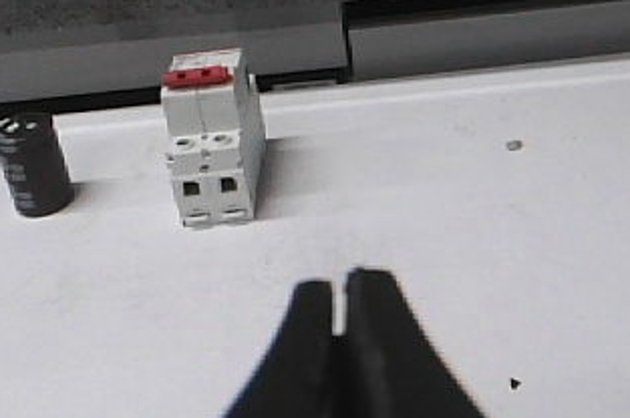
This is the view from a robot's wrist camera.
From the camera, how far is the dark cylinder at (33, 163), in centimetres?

49.0 centimetres

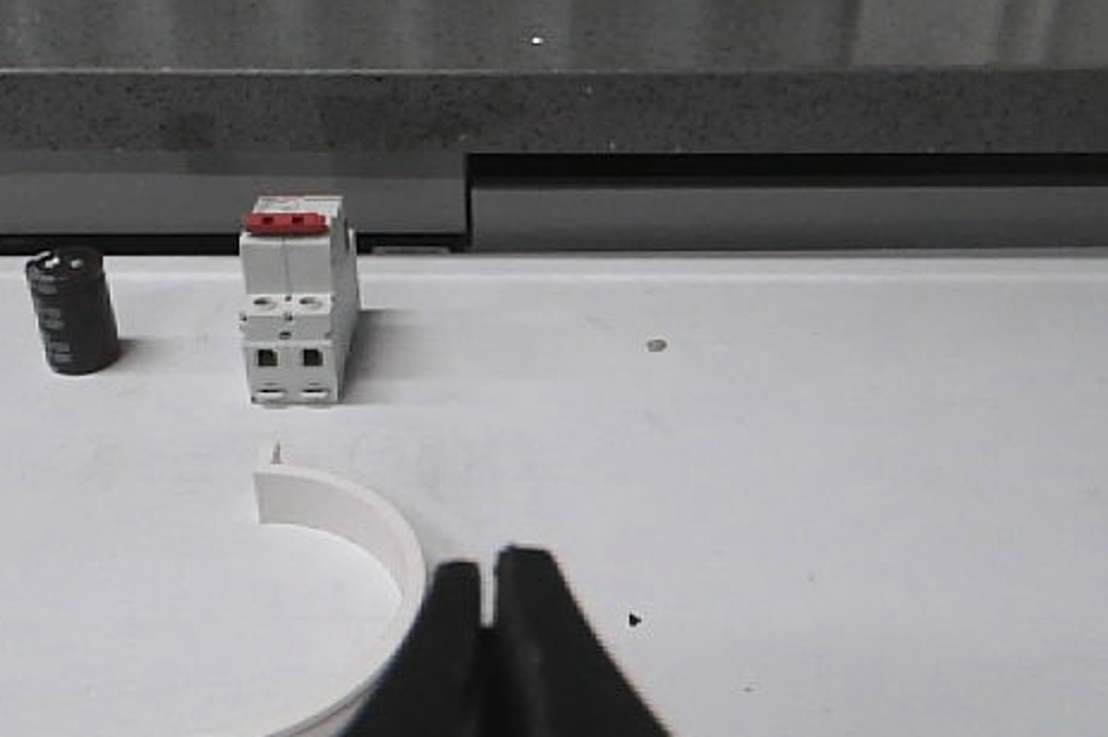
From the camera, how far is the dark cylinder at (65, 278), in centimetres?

46.9 centimetres

